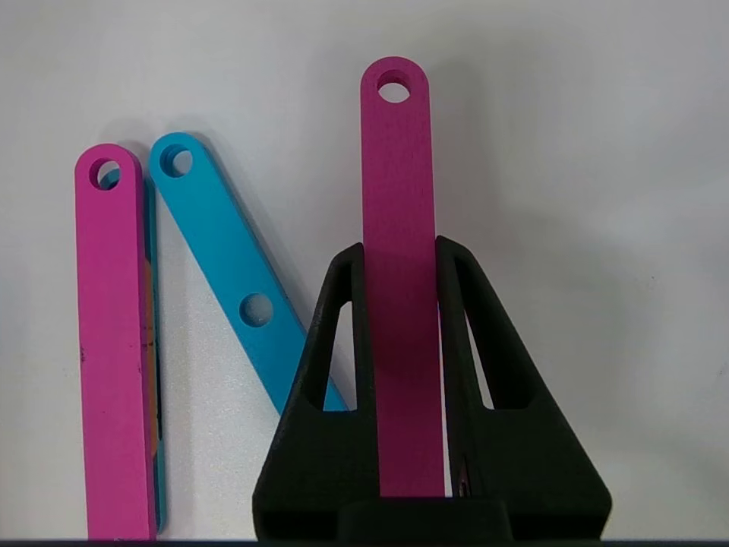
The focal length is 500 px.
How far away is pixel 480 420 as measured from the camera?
3.29 inches

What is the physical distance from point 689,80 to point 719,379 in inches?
3.38

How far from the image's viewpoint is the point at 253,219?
0.15 meters

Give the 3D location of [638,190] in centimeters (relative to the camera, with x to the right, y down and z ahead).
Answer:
(7.9, -2.4, 14.2)

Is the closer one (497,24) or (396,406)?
(396,406)

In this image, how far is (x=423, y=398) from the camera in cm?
12.6

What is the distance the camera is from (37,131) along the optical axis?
0.16 meters

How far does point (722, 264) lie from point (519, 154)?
0.07 metres

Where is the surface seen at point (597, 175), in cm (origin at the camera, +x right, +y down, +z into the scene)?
(6.7, -2.8, 14.3)

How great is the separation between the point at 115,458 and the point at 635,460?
0.494ft

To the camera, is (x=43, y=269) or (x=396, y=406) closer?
(x=396, y=406)

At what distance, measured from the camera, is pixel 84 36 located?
6.20 inches

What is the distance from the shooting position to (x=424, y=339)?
12.7 cm

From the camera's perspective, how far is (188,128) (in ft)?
0.51

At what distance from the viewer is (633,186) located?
5.61 inches

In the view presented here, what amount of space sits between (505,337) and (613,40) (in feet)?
0.33

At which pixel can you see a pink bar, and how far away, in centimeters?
(398, 228), 12.9 centimeters
